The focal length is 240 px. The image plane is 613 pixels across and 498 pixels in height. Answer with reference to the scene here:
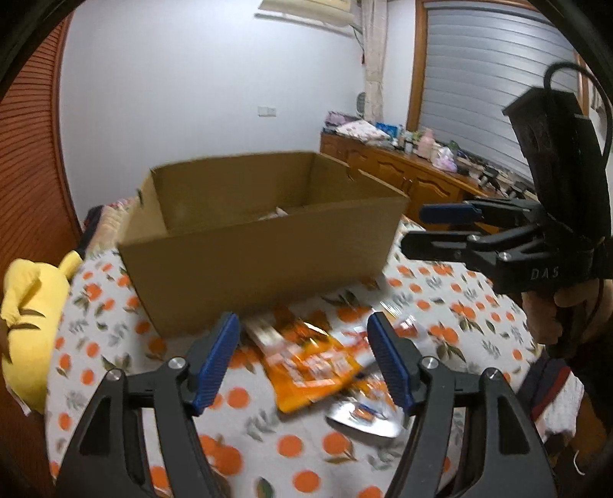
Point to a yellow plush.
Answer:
(27, 326)

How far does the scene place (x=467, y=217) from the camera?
6.38 inches

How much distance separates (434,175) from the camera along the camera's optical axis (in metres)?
1.229

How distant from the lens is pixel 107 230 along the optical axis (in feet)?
2.238

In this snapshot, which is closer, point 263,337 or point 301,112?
point 263,337

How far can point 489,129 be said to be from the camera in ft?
3.611

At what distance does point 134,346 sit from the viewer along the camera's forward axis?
18.9 centimetres

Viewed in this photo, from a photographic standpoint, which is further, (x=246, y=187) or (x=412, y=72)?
(x=412, y=72)

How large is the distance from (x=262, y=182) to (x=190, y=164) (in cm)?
13.1

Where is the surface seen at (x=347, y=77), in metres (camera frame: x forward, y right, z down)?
(1.886, 0.435, -1.809)

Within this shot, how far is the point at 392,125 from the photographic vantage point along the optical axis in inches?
71.01

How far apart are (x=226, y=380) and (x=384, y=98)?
2.383 meters

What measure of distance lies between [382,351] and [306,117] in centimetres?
234.0

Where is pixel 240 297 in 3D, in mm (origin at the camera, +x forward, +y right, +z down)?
(222, -62, 41)

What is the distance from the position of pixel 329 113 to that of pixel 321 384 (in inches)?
93.86

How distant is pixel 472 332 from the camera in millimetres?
244

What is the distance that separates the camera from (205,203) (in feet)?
1.213

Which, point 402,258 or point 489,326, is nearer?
point 489,326
